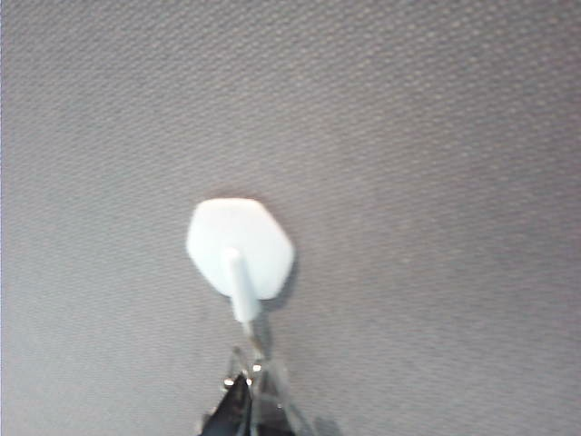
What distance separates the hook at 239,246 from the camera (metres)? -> 0.108 metres.
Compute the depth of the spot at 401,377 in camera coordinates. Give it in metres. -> 0.111 metres.
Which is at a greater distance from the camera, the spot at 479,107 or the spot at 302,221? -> The spot at 302,221.
